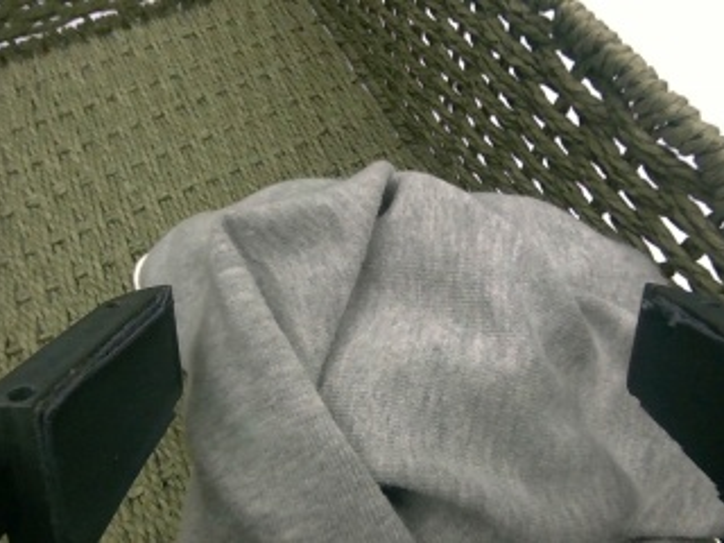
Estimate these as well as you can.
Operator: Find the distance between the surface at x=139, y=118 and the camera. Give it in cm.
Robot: 25.9
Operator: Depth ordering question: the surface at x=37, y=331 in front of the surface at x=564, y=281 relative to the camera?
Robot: no
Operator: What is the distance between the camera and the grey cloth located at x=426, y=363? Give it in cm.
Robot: 9.4
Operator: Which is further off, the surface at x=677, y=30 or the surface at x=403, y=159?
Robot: surface at x=677, y=30
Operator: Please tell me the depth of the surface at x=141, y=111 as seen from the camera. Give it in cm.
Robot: 26.1
